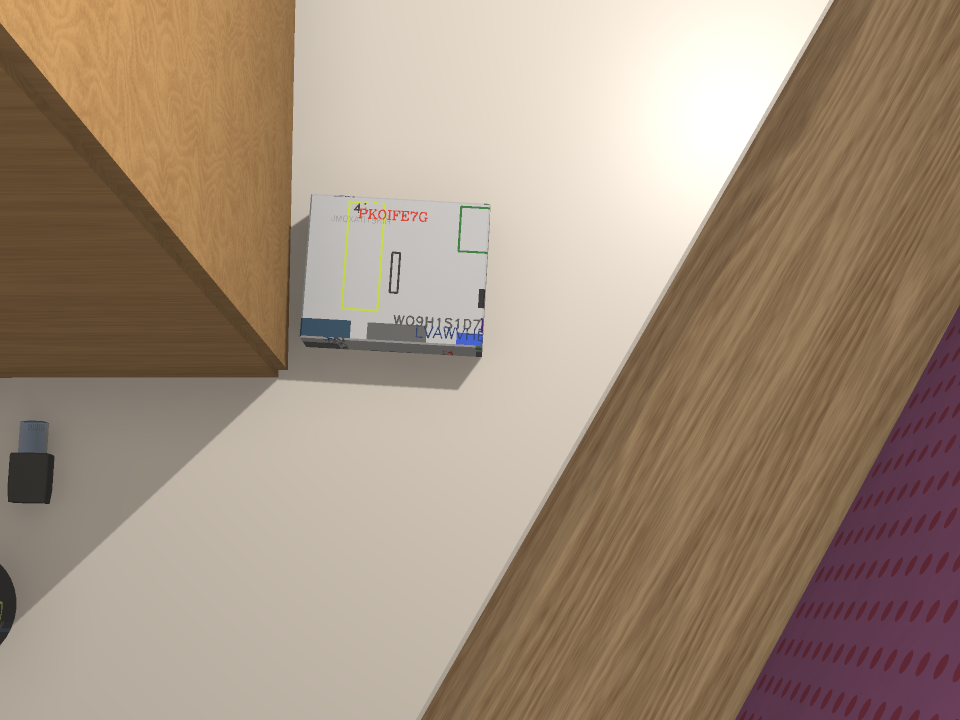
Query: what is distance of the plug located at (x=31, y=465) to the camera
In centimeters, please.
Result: Approximately 69.1 centimetres
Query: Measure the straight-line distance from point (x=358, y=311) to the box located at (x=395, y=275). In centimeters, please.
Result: Approximately 2.4 centimetres
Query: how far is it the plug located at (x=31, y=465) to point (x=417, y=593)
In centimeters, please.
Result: Approximately 18.8 centimetres
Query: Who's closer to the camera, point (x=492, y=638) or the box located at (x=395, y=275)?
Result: The box located at (x=395, y=275)
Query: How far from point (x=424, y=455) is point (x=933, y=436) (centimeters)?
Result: Approximately 69.8 centimetres
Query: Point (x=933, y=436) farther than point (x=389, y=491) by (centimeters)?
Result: Approximately 56.7 centimetres
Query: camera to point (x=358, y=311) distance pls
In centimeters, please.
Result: Approximately 68.6 centimetres
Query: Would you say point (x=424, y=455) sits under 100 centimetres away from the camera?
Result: Yes
